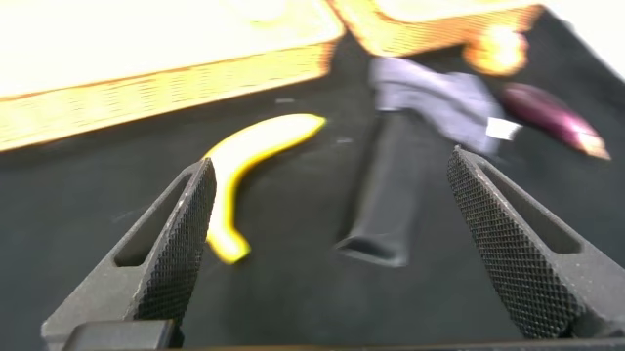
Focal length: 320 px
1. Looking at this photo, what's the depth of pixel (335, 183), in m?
0.355 m
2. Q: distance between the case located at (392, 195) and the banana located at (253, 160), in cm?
14.6 cm
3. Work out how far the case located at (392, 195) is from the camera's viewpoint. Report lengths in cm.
32.5 cm
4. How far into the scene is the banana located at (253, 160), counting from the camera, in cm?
31.9 cm
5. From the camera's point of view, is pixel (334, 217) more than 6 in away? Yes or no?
yes
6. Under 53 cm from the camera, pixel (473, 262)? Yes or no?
yes
